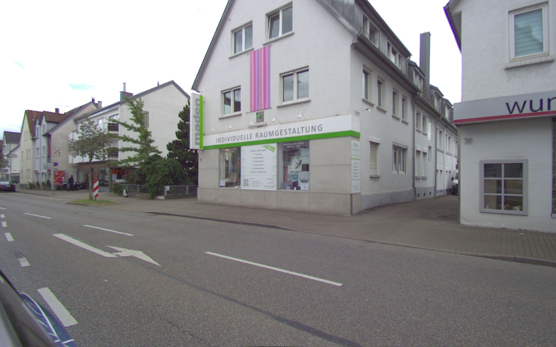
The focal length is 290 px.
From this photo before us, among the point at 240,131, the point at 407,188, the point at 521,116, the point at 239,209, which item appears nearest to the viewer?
the point at 521,116

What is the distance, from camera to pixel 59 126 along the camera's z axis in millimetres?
39597

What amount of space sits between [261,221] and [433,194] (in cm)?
1738

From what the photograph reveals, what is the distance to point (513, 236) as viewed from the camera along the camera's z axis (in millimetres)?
7078

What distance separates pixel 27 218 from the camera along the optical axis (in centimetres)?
1140

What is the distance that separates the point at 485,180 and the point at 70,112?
5500cm

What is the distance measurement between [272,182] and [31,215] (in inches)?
413

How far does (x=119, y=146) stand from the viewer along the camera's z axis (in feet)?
99.5

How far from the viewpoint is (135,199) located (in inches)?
858

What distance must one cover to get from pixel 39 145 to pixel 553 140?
5376cm

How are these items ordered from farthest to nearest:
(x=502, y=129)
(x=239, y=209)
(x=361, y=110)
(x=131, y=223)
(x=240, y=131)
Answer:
(x=240, y=131) > (x=239, y=209) > (x=361, y=110) > (x=131, y=223) > (x=502, y=129)

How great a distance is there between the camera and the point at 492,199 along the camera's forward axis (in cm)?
868

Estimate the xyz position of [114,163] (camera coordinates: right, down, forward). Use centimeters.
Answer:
(-1742, -99, 3158)

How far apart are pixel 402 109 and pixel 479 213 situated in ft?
30.1

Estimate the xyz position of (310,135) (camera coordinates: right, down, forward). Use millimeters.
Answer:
(1541, -1504, 12138)

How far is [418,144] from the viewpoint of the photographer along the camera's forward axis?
18740mm

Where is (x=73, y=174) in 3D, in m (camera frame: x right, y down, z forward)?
(-27.26, 0.24, 39.34)

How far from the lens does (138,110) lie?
26776 mm

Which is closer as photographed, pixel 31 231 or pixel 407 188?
pixel 31 231

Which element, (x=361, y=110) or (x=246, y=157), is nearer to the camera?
(x=361, y=110)

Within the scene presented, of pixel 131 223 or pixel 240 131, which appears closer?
pixel 131 223

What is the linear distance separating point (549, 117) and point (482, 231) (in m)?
3.35

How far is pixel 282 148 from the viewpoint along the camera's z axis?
13591mm
